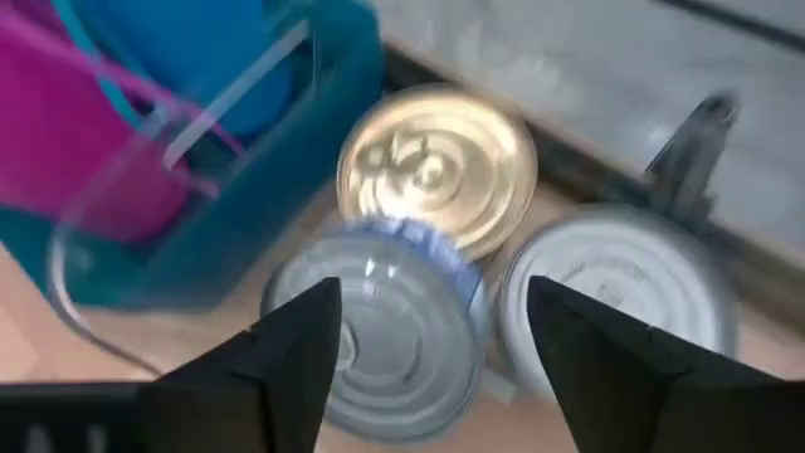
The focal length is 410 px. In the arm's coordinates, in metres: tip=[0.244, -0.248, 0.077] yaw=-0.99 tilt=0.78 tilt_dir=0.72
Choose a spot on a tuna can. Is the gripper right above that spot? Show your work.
Tuna can: pixel (384, 340)
Spot straight below the gripper: (441, 299)
Gap right in the image ≈ -0.018 m
Gap up in the image ≈ -0.011 m
Image right, in the arm's axes = (cos(yaw), sin(yaw)) = (cos(-0.99), sin(-0.99)) = (0.549, -0.836)
Image up, in the arm's axes = (-sin(yaw), cos(yaw)) = (0.836, 0.549)
Move = gap right · image right + gap up · image up = -0.018 · (0.549, -0.836) + (-0.011) · (0.836, 0.549) = (-0.019, 0.009) m
Goal = tip + move = (0.244, -0.248) + (-0.019, 0.009) = (0.225, -0.239) m
Length of the move = √((-0.019)² + 0.009²) = 0.021 m
Lined up (within 0.02 m)? 0.021 ≥ 0.02, so no
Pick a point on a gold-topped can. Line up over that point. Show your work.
Gold-topped can: pixel (439, 165)
Spot straight below the gripper: (441, 299)
Gap right in the image ≈ -0.001 m
Gap up in the image ≈ 0.070 m
Image right, in the arm's axes = (cos(yaw), sin(yaw)) = (cos(-0.99), sin(-0.99)) = (0.549, -0.836)
Image up, in the arm's axes = (-sin(yaw), cos(yaw)) = (0.836, 0.549)
Move = gap right · image right + gap up · image up = -0.001 · (0.549, -0.836) + 0.070 · (0.836, 0.549) = (0.058, 0.039) m
Goal = tip + move = (0.244, -0.248) + (0.058, 0.039) = (0.302, -0.209) m
Length of the move = √(0.058² + 0.039²) = 0.070 m
Lined up already (within 0.02 m)? 0.070 ≥ 0.02, so no
